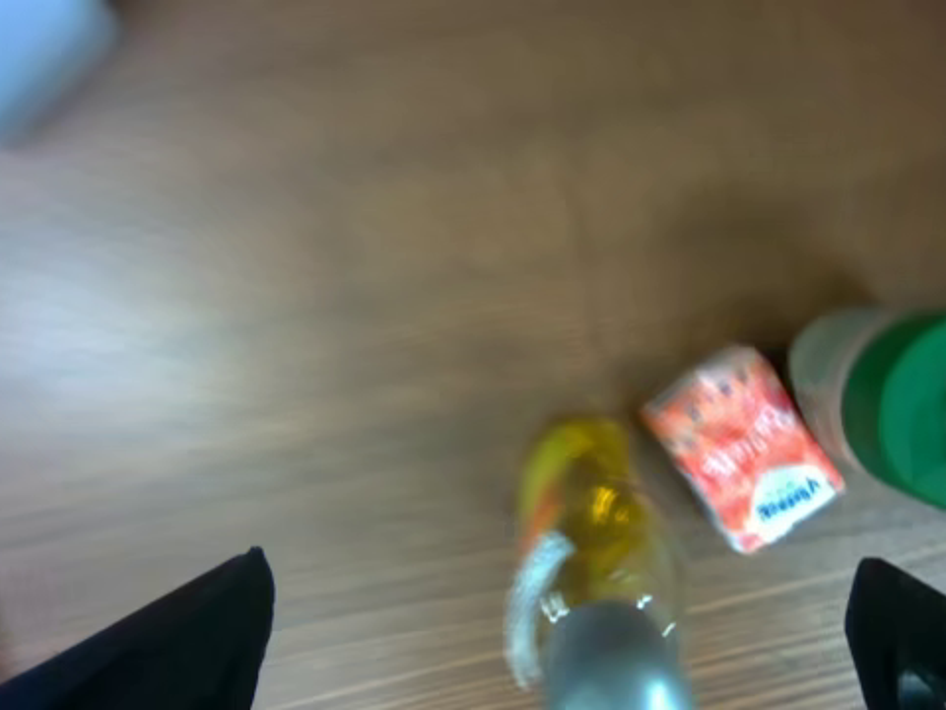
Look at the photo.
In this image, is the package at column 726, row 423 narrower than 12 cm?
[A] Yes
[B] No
[A] Yes

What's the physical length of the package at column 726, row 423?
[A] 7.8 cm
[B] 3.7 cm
[A] 7.8 cm

